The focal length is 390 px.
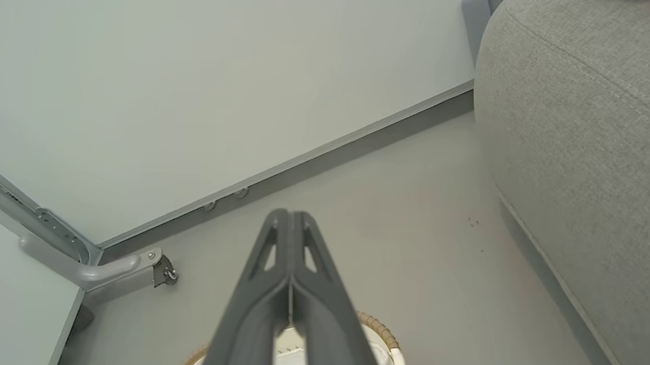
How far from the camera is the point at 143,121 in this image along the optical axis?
754 millimetres

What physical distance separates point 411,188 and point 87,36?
65.1 centimetres

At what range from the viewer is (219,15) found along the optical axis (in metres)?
0.660

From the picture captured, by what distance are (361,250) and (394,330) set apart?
17.1 centimetres

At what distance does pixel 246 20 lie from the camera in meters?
0.671

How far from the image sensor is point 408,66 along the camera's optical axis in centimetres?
76.3

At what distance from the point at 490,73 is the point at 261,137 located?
0.490m

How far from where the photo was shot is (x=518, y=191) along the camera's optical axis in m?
0.430

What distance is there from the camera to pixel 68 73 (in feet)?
2.227

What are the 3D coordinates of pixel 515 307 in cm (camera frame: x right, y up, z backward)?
(25.6, -17.0, -53.5)

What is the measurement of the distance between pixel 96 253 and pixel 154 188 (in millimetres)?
300

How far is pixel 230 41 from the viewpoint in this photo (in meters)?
0.687

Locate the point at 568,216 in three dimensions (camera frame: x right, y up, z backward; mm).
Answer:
(197, -28, -333)

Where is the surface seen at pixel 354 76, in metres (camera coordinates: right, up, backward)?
(0.052, 0.201, -0.759)

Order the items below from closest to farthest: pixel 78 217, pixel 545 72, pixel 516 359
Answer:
pixel 545 72, pixel 516 359, pixel 78 217

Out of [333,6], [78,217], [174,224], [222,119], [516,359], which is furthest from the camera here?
[174,224]

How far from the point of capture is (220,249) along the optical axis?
2.856 ft

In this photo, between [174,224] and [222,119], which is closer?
[222,119]

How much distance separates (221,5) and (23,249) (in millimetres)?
647

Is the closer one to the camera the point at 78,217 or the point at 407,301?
the point at 407,301

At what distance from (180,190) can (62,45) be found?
0.367 meters

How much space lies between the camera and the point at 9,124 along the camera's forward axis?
71.9 centimetres

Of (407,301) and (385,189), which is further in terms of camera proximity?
(385,189)
